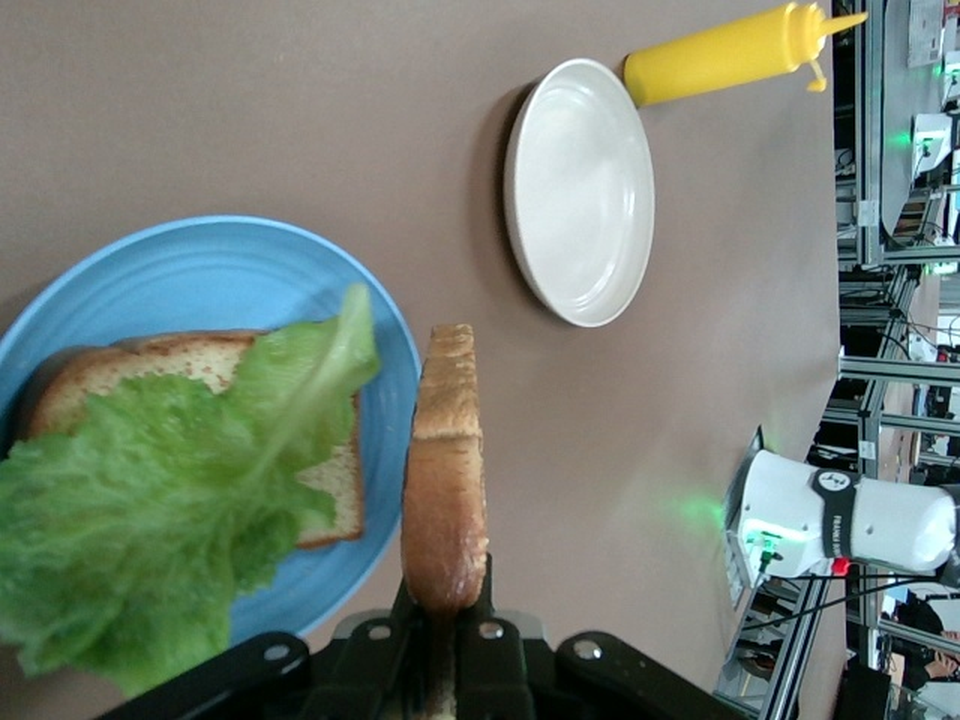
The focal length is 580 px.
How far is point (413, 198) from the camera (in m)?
0.36
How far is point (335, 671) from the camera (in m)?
0.10
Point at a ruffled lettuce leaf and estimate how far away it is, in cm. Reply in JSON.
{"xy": [135, 525], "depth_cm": 21.4}
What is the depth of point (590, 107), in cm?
47.4
